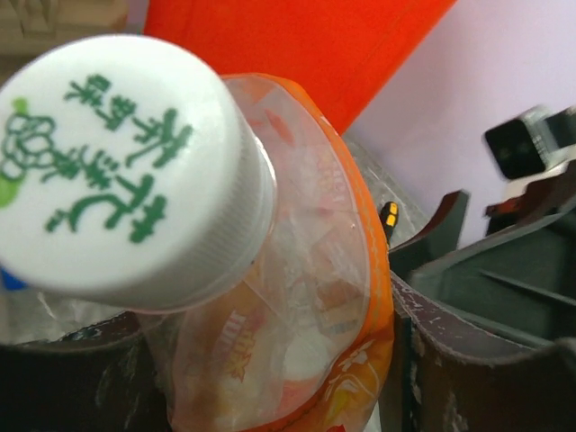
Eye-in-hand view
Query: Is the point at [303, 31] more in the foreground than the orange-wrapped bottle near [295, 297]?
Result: no
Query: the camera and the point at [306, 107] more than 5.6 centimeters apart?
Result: yes
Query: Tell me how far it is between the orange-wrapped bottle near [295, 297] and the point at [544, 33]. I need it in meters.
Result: 0.692
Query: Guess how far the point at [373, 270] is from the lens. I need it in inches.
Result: 3.5
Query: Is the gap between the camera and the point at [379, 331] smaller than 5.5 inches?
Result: yes
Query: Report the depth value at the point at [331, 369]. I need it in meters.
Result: 0.085
